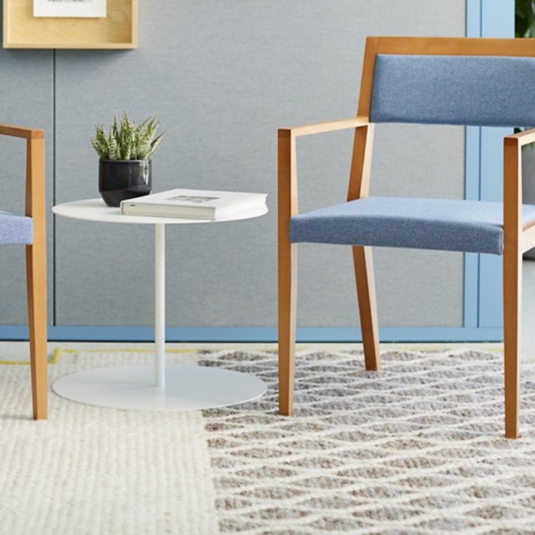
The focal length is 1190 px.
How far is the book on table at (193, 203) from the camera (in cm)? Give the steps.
Edges: (121, 202), (266, 207)
Physical span ≈ 32.3 cm
Span in pixels = √((266 - 121)² + (207 - 202)²) = 145 px
Depth = focal length · physical span / span in pixels = 1190 · 32.3 / 145 = 265.1 cm
